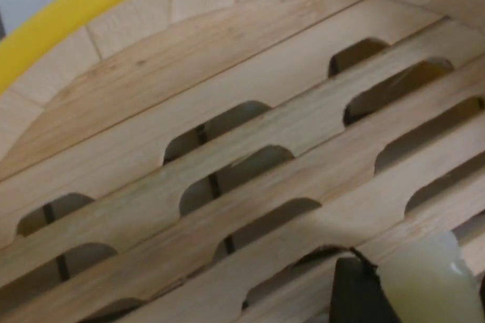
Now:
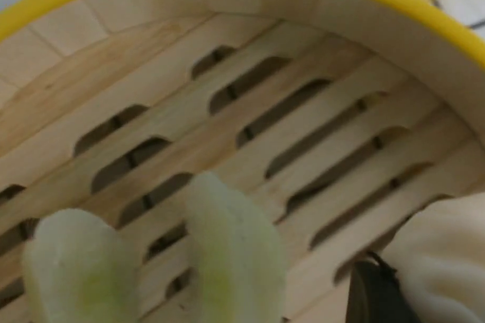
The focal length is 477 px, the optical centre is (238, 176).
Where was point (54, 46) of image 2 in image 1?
[169, 8]
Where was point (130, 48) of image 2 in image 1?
[255, 24]
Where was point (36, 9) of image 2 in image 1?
out of view
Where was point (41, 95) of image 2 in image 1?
[129, 73]
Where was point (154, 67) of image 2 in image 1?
[283, 55]
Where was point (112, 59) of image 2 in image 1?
[230, 36]
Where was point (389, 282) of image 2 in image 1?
on the gripper
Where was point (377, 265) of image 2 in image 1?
on the gripper
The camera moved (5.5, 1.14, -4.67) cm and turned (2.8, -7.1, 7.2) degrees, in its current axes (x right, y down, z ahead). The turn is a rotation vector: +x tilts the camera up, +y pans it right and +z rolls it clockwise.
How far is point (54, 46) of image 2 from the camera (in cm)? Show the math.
Match in image 1: (169, 8)
Lens distortion: small
With the camera's turn undone = (169, 8) rotated by (-2.8, 7.1, -7.2) degrees = (211, 42)
Shift in x = 211 - 54 = 157 px
Pixels from centre = 211 - 238 = -27 px
Depth = (focal length * move right - pixels from centre * move ahead) / shift = (477 * 5.5 - (-27) * (-4.67)) / 157 = (2623.5 - 126.09) / 157 = 2497.41 / 157 = 15.9 cm
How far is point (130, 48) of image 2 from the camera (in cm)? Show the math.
Match in image 1: (255, 24)
Lens distortion: small
With the camera's turn undone = (255, 24) rotated by (-2.8, 7.1, -7.2) degrees = (296, 43)
Shift in x = 296 - 130 = 166 px
Pixels from centre = 296 - 238 = 58 px
Depth = (focal length * move right - pixels from centre * move ahead) / shift = (477 * 5.5 - 58 * (-4.67)) / 166 = (2623.5 - (-270.86)) / 166 = 2894.36 / 166 = 17.4 cm
